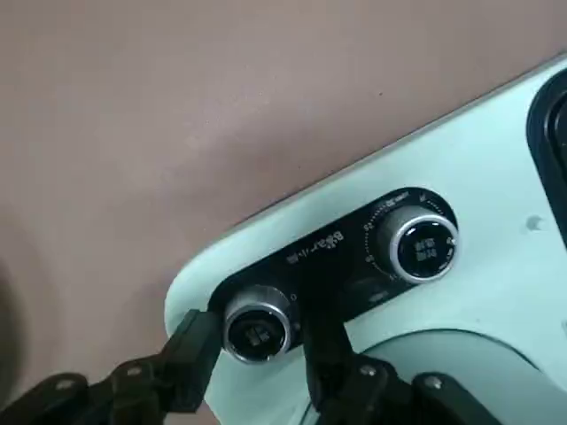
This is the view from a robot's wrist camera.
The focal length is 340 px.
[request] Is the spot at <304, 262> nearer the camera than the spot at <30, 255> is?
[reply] Yes.
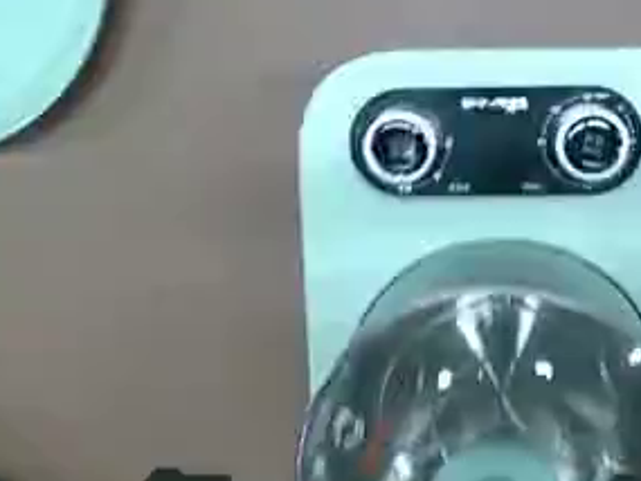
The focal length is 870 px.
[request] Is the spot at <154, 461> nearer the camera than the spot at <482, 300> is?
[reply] No.
